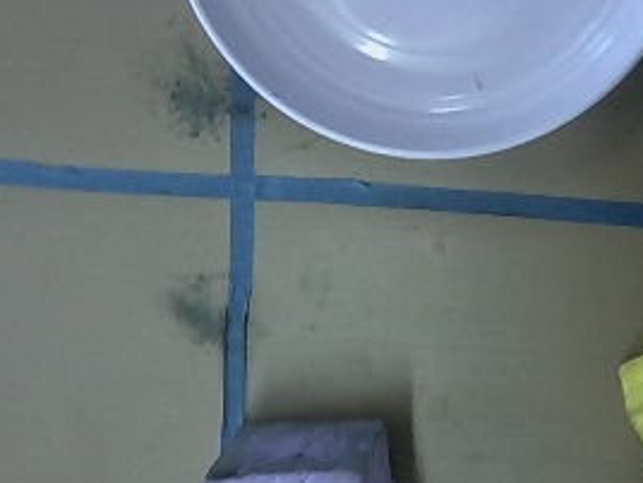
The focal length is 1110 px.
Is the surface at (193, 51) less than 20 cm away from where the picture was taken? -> nope
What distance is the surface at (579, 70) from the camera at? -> I'd estimate 41 cm.
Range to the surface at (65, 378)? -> The depth is 49 cm.
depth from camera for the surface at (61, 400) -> I'd say 49 cm.
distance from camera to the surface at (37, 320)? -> Somewhere near 49 cm.
